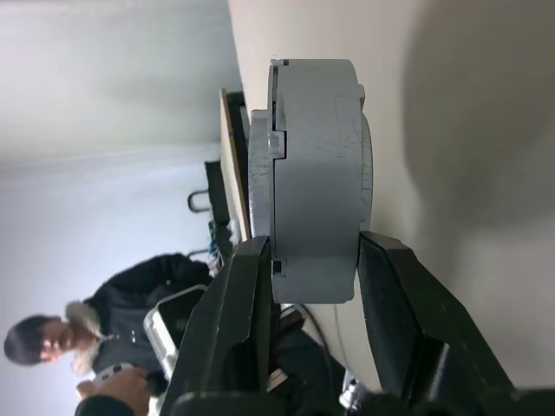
[request] Measured side to side, is the scratched silver metal housing larger than 8.3 centimetres? Format: JSON
[reply] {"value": false}
[request] camera to the scratched silver metal housing distance pls
Report lengths in centimeters. Format: JSON
[reply] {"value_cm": 9.2}
